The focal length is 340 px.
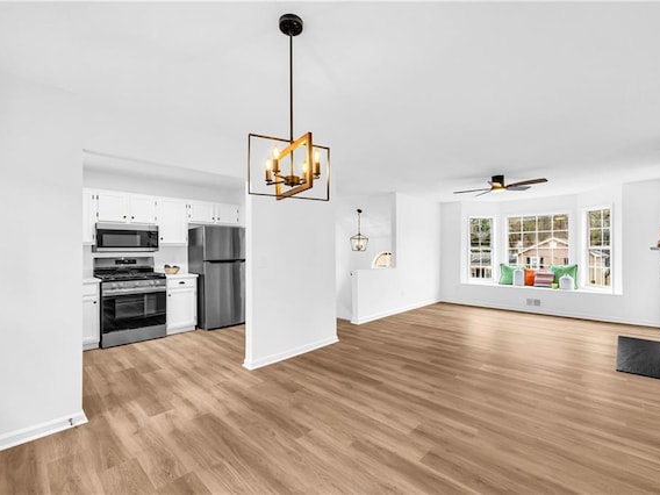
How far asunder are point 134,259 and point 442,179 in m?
5.17

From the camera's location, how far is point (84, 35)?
1.96m

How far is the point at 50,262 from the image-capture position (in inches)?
102

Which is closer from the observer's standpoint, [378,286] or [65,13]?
[65,13]

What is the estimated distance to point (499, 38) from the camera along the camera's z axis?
1952mm

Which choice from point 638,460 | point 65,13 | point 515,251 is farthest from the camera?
point 515,251

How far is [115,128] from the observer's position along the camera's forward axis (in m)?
2.90

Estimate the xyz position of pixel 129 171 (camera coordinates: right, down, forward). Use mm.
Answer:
(-2926, -1110, 5013)

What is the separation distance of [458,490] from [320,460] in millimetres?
818

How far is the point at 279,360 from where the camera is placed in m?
3.97

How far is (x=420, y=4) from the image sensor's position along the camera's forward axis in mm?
1676

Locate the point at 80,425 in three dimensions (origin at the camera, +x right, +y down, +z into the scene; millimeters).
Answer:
(-1888, 1352, 2603)

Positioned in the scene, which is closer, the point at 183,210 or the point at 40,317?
the point at 40,317

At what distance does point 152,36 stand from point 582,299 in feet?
24.8

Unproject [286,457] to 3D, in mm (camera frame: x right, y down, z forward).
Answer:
(-279, 1345, 2193)

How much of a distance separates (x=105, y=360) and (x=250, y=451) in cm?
280

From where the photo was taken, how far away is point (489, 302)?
24.7 feet

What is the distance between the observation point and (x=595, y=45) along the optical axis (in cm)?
199

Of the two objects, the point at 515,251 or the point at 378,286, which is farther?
the point at 515,251

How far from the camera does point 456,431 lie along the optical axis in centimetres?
247

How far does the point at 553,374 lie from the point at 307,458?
2.83 meters

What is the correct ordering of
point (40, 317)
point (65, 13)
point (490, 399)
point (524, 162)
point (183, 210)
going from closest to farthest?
1. point (65, 13)
2. point (40, 317)
3. point (490, 399)
4. point (524, 162)
5. point (183, 210)

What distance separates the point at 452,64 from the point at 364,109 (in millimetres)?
908
